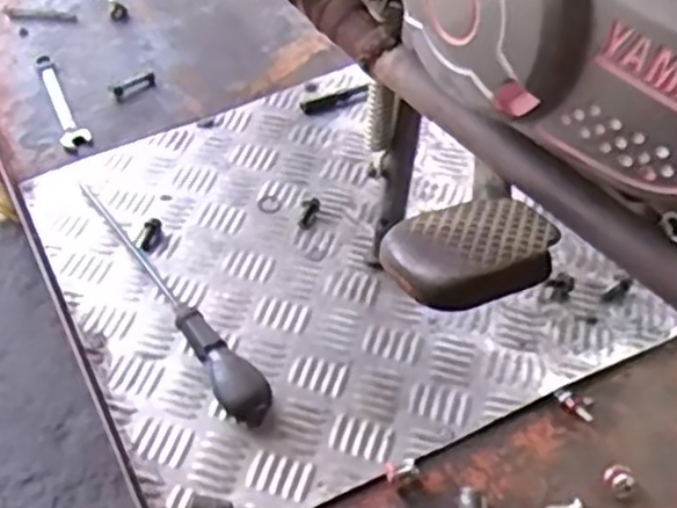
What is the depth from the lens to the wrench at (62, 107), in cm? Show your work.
Edge pixels: (36, 60), (82, 148)
True size parallel to the image plane ≈ 10.2 cm
Size in the image = sqrt((82 - 36)^2 + (148 - 60)^2) = 99 px
Focal length ≈ 800 px
Distance = focal length * true size / size in the image = 800 * 10.2 / 99 = 82.4 cm
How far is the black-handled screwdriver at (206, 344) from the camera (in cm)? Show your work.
Edge pixels: (83, 184), (262, 423)
True size parallel to the image plane ≈ 23.4 cm
Size in the image = sqrt((262 - 83)^2 + (423 - 184)^2) = 299 px
Distance = focal length * true size / size in the image = 800 * 23.4 / 299 = 62.6 cm
